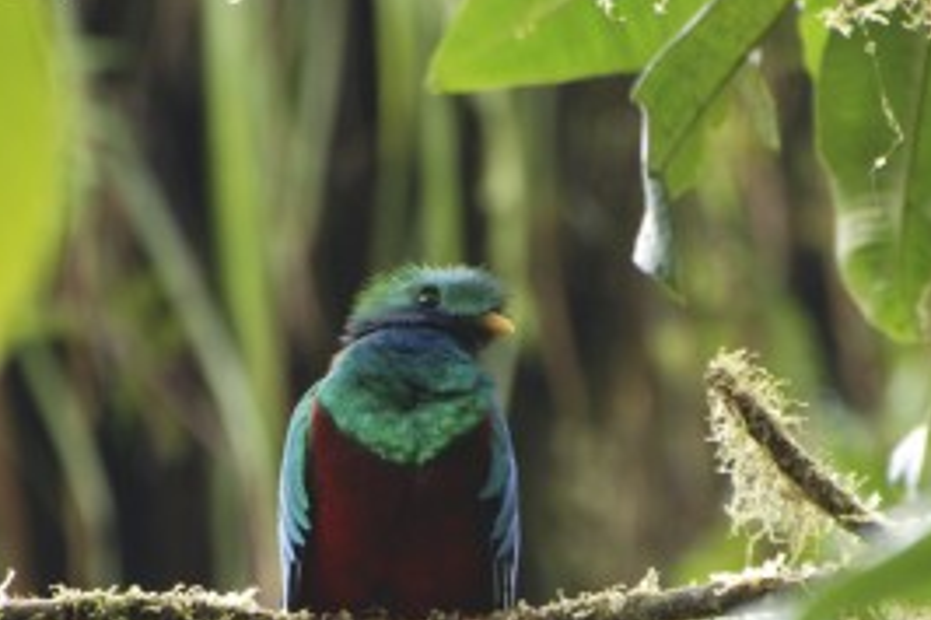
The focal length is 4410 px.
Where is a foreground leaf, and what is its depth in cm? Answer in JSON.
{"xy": [904, 166], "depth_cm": 217.4}
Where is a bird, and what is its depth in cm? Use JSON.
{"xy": [400, 544], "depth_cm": 276.4}
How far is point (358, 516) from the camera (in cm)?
278.8
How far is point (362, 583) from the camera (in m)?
2.750
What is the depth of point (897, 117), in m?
2.159
